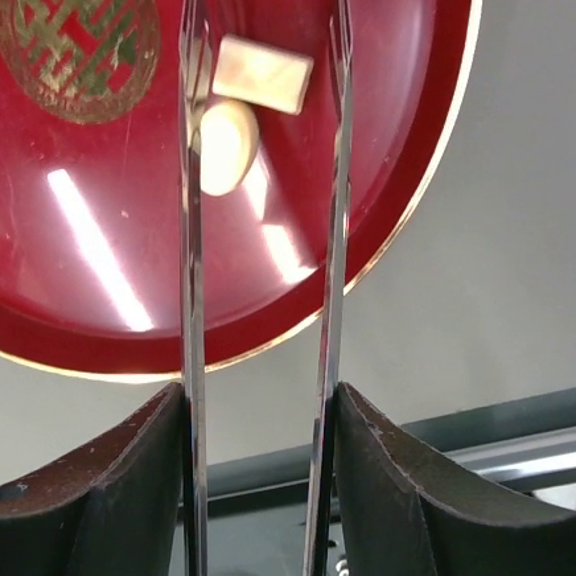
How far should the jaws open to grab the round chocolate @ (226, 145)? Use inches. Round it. Approximately 1 inch.
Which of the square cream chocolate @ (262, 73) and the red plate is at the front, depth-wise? The square cream chocolate.
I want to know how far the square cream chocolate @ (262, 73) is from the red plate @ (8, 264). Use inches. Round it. Approximately 6 inches.
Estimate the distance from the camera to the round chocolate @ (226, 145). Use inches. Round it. Approximately 8 inches.
